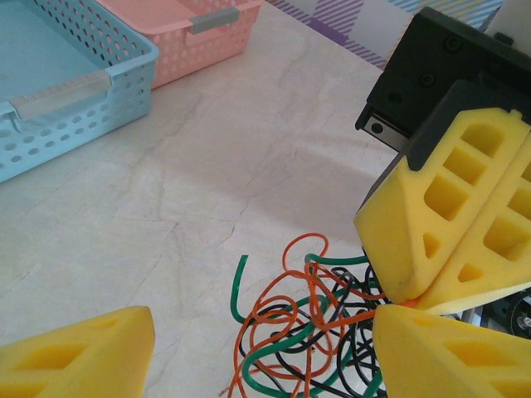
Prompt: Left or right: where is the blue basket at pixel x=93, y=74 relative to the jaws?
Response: left

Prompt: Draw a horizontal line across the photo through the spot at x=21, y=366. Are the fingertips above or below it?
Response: above

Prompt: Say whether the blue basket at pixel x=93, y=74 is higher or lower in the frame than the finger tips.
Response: higher

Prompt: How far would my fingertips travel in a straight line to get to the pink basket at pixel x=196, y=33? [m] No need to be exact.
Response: 0.37 m

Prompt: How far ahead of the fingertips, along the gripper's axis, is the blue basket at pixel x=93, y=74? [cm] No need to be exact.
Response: 23 cm

